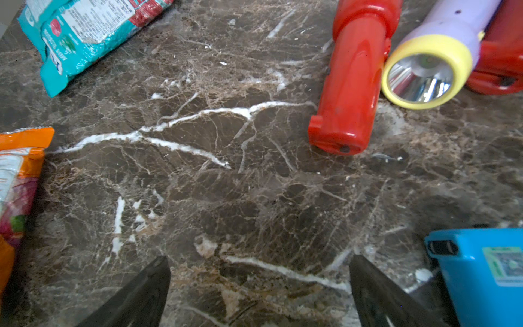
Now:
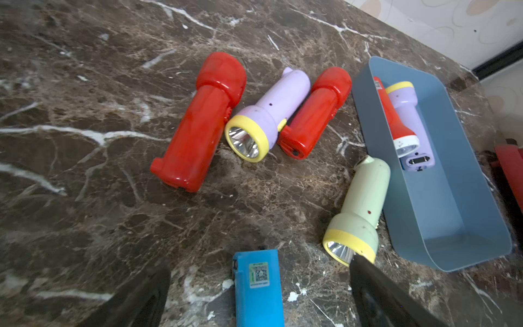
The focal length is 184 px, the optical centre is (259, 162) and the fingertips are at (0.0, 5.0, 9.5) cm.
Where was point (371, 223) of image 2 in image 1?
out of view
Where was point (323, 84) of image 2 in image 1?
out of view
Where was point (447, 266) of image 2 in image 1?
out of view
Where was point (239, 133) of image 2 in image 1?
[401, 74]
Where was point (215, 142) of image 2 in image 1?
[377, 86]
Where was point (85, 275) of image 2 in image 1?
[259, 244]
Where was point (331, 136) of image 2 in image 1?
out of view
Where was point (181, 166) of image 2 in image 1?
[347, 118]
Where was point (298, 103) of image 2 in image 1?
[495, 5]
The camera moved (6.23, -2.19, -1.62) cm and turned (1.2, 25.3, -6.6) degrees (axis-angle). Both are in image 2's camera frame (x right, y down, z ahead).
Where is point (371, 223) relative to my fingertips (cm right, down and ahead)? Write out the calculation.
In image 1: out of view, so can't triangulate
Depth by eye ≈ 17.5 cm
Right of the camera ≈ 10.7 cm
Down from the camera ≈ 5.4 cm
Offset = (right, down, depth) - fingertips = (10.7, 5.4, 17.5) - (0.0, 5.0, 9.5) = (10.7, 0.4, 8.0) cm
Between the fingers? no
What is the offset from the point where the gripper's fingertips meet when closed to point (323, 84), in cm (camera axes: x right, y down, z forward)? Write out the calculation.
In image 1: out of view, so can't triangulate
Depth by eye ≈ 22.5 cm
Right of the camera ≈ 7.9 cm
Down from the camera ≈ -9.0 cm
Offset = (right, down, depth) - fingertips = (7.9, -9.0, 22.5) - (0.0, 5.0, 9.5) = (7.9, -14.0, 13.0) cm
Between the fingers? no
